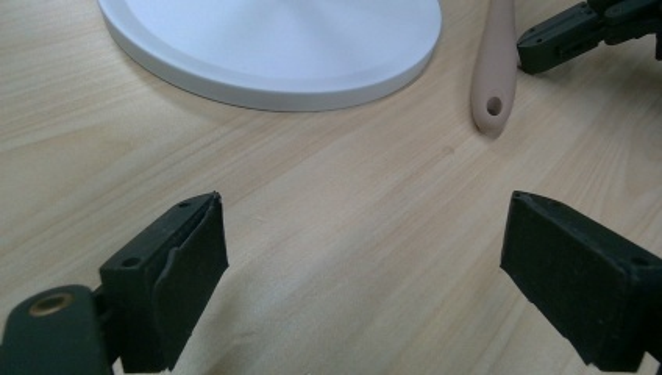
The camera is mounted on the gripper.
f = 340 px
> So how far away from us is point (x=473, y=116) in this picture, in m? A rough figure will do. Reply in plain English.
Measured from the camera, point (x=473, y=116) is 0.19 m away.
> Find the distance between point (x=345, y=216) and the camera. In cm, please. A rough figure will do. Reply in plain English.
Point (x=345, y=216) lies at roughly 15 cm from the camera.
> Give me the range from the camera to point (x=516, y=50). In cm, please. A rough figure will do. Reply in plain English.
The depth of point (x=516, y=50) is 21 cm.
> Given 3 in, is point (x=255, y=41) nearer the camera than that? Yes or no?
no
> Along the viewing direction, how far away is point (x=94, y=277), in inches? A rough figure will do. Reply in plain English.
Point (x=94, y=277) lies at roughly 5 in from the camera.
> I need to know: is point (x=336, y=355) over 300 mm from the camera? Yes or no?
no
